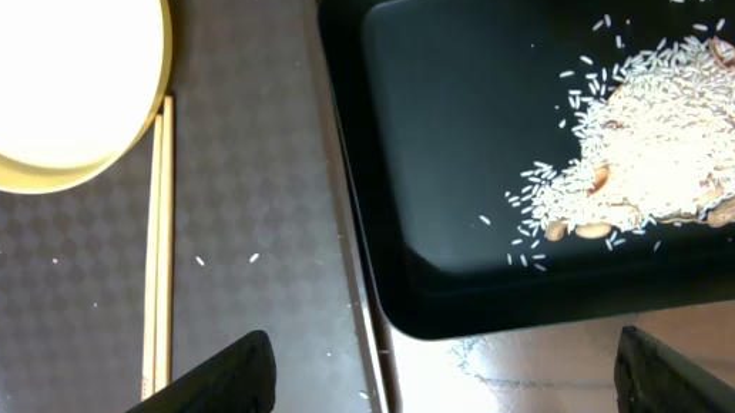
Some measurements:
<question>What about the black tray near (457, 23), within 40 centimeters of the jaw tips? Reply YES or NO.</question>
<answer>YES</answer>
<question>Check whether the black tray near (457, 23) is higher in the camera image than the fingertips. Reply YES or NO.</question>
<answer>YES</answer>
